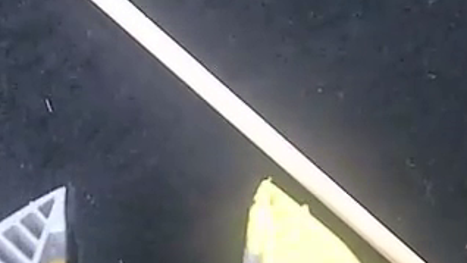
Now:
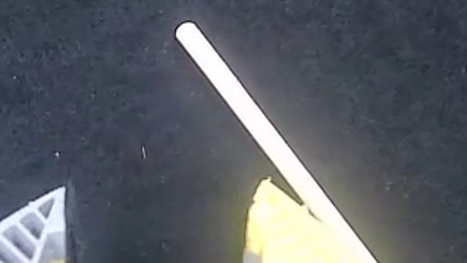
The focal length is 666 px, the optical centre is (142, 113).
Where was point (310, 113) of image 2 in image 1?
[221, 28]
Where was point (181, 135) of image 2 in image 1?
[85, 80]
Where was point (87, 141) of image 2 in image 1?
out of view
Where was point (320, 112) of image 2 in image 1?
[232, 24]
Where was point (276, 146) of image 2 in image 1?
[189, 70]
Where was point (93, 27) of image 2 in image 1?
out of view
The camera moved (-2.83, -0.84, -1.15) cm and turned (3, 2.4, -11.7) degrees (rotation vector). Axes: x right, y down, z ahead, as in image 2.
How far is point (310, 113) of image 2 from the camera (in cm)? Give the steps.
Match in image 1: (221, 28)
Lens distortion: small
Corrected for the turn = (221, 28) rotated by (-3, -2.4, 11.7) degrees = (205, 78)
Disparity in x = 205 - 310 = -105 px
Pixels from centre = 205 - 142 = 63 px
Depth = (focal length * move right - pixels from centre * move ahead) / disparity = (666 * (-2.83) - 63 * (-1.15)) / (-105) = (-1884.78 - (-72.45)) / (-105) = -1812.33 / (-105) = 17.3 cm
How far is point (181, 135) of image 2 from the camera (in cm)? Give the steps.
Match in image 1: (85, 80)
Lens distortion: small
Corrected for the turn = (85, 80) rotated by (-3, -2.4, 11.7) degrees = (61, 101)
Disparity in x = 61 - 181 = -120 px
Pixels from centre = 61 - 142 = -81 px
Depth = (focal length * move right - pixels from centre * move ahead) / disparity = (666 * (-2.83) - (-81) * (-1.15)) / (-120) = (-1884.78 - 93.15) / (-120) = -1977.93 / (-120) = 16.5 cm
